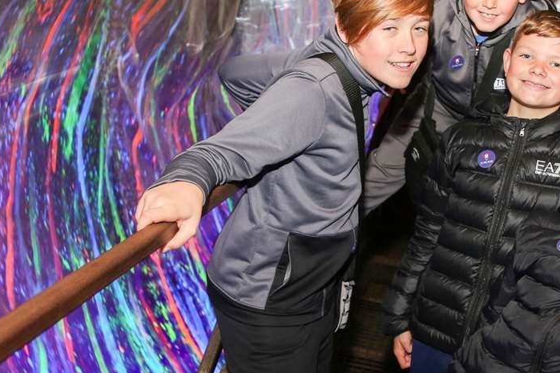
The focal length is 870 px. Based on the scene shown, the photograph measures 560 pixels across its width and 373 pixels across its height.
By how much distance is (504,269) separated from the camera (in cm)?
196

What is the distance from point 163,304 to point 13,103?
1.33 m

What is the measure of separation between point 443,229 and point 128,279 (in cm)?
173

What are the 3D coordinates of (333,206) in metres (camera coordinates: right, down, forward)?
(0.12, 0.04, 1.88)

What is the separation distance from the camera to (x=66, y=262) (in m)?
3.11

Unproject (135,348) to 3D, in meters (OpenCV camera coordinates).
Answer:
(-0.55, 0.63, 3.45)

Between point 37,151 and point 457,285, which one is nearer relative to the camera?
point 457,285

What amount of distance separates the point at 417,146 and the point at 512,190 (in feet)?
1.88

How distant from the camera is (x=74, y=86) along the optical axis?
11.0ft

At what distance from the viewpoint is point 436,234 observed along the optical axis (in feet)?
7.51

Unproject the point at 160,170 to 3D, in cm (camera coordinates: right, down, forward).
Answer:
(-56, -7, 432)

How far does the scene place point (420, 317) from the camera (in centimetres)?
221

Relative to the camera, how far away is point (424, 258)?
230 cm

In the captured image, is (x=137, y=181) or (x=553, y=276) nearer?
(x=553, y=276)

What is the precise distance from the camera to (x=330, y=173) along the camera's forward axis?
184cm

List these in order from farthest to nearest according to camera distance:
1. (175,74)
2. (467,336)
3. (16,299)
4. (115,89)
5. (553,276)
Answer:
1. (175,74)
2. (115,89)
3. (16,299)
4. (467,336)
5. (553,276)

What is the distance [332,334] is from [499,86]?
2.99 ft

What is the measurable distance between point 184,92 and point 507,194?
9.71 ft

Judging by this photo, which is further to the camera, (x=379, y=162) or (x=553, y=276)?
(x=379, y=162)

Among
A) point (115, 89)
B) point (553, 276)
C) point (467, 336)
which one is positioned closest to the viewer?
point (553, 276)

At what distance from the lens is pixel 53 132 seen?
123 inches

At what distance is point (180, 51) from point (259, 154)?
123 inches

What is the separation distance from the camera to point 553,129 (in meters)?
2.06
